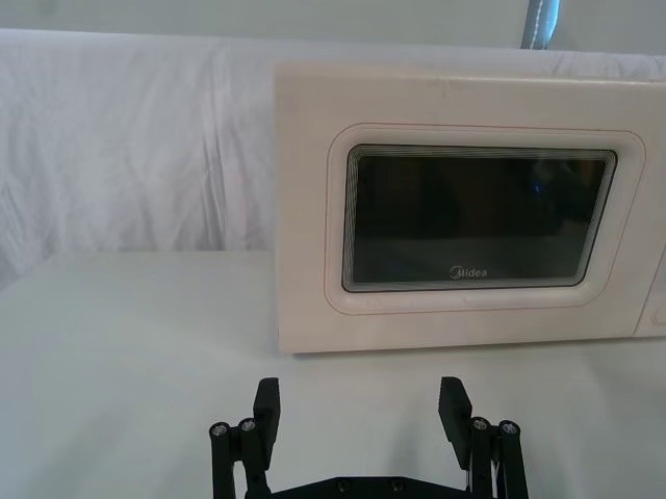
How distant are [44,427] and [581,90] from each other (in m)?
0.49

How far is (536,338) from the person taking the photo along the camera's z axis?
40.1 centimetres

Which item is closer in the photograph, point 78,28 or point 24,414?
point 24,414

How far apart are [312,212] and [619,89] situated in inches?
10.04

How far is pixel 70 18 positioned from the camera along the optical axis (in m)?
0.76

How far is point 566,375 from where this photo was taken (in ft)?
1.23

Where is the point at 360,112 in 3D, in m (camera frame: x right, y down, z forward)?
(0.018, -0.098, 0.295)

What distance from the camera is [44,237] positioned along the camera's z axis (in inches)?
25.67

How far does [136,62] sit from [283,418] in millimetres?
542

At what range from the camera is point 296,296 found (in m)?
0.35

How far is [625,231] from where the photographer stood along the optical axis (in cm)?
36.6

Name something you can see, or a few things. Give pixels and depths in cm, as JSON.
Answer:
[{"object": "backdrop cloth", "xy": [125, 146], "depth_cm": 62.3}]

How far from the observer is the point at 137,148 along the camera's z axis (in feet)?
2.05

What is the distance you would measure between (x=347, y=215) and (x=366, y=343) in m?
0.13

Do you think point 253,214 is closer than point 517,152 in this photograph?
No

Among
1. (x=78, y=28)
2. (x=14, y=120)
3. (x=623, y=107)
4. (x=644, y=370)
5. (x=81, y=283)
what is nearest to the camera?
(x=623, y=107)

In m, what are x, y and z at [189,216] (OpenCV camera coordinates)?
(-0.238, -0.055, 0.671)

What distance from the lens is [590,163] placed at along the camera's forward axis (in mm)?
342
